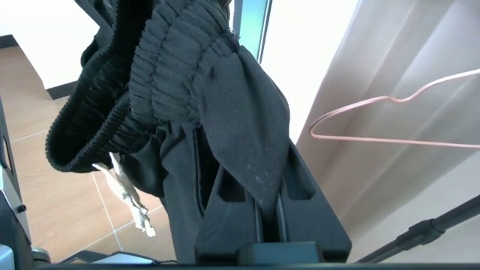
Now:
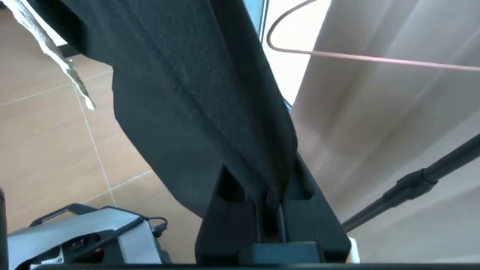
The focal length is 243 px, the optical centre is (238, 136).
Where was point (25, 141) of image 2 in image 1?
[23, 184]
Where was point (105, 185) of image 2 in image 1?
[109, 226]
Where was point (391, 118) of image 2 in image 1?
[388, 158]
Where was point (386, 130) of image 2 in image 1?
[384, 169]
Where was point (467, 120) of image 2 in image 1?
[457, 166]
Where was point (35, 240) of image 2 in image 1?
out of view
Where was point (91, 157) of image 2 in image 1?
[93, 198]
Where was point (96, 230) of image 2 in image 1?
out of view
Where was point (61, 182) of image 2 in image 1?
[63, 226]
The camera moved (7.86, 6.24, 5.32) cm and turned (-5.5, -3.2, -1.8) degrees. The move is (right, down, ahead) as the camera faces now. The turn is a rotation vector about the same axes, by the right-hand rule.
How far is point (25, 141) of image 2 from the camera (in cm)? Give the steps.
Same point in image 1: (23, 184)
Lens distortion: too large to triangulate
Estimated depth: about 124.1 cm
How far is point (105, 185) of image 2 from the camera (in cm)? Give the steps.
Same point in image 1: (109, 226)
Lens distortion: small
With the camera's turn undone = (109, 226) rotated by (5.5, 3.2, 1.8) degrees = (127, 195)
Disparity in x = 127 - 105 = 22 px
Pixels from centre = 127 - 238 = -111 px
Depth = (focal length * move right - pixels from centre * move ahead) / disparity = (243 * 7.86 - (-111) * 5.32) / 22 = (1909.98 - (-590.52)) / 22 = 2500.5 / 22 = 113.7 cm
